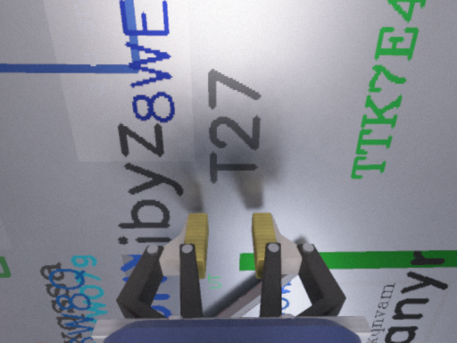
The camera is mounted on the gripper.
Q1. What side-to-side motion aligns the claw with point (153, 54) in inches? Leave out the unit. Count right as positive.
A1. -1.3

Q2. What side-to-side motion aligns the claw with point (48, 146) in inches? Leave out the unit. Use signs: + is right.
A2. -3.5

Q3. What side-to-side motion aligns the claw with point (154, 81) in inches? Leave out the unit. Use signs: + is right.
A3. -1.4

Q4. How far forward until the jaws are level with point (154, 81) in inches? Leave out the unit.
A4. 1.0

